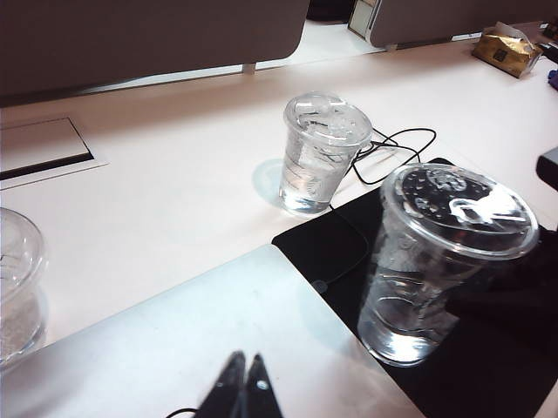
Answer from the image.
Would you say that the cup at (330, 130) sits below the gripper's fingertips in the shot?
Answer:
no
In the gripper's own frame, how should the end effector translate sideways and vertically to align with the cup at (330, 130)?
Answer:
right by 5.2 cm, then down by 4.9 cm
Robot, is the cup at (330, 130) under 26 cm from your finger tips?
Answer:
no
